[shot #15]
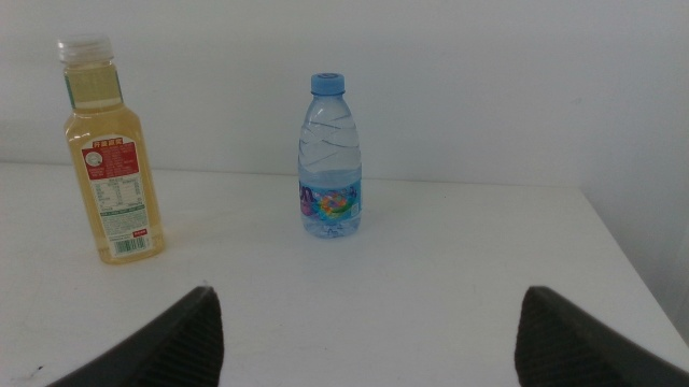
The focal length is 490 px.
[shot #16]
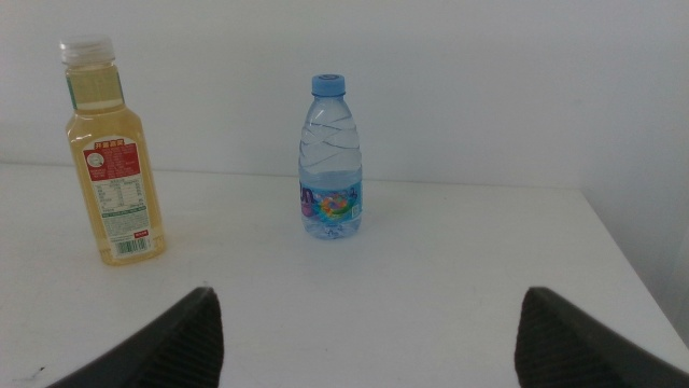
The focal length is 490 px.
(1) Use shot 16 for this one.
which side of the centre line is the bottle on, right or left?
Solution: left
